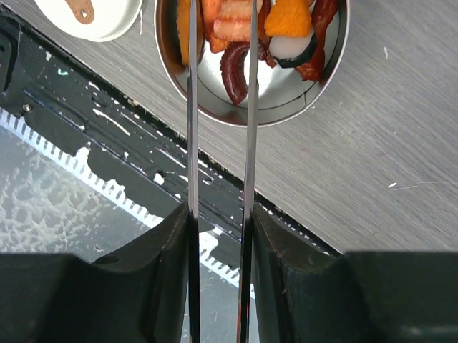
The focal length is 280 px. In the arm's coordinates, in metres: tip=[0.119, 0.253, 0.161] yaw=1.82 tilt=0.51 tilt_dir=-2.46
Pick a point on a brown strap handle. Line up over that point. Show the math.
Brown strap handle: pixel (86, 14)
Spot straight below the gripper: (258, 133)
Error right in the picture ≈ -0.151 m
Error up in the picture ≈ 0.109 m
Picture right, in the arm's axes = (cos(yaw), sin(yaw)) = (cos(1.82), sin(1.82)) = (-0.247, 0.969)
Picture up, in the arm's axes = (-sin(yaw), cos(yaw)) = (-0.969, -0.247)
Move = error right * picture right + error up * picture up = -0.151 * (-0.247, 0.969) + 0.109 * (-0.969, -0.247) = (-0.068, -0.173) m
Goal = tip + move = (0.119, 0.253) + (-0.068, -0.173) = (0.051, 0.080) m
Length of the move = sqrt((-0.068)^2 + (-0.173)^2) = 0.186 m
Lined up already (within 0.02 m)? 0.186 >= 0.02, so no
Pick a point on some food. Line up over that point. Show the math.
Food: pixel (183, 11)
Spot straight below the gripper: (258, 133)
Error right in the picture ≈ -0.055 m
Error up in the picture ≈ 0.106 m
Picture right, in the arm's axes = (cos(yaw), sin(yaw)) = (cos(1.82), sin(1.82)) = (-0.247, 0.969)
Picture up, in the arm's axes = (-sin(yaw), cos(yaw)) = (-0.969, -0.247)
Move = error right * picture right + error up * picture up = -0.055 * (-0.247, 0.969) + 0.106 * (-0.969, -0.247) = (-0.089, -0.079) m
Goal = tip + move = (0.119, 0.253) + (-0.089, -0.079) = (0.030, 0.174) m
Length of the move = sqrt((-0.089)^2 + (-0.079)^2) = 0.119 m
Lined up already (within 0.02 m)? 0.119 >= 0.02, so no
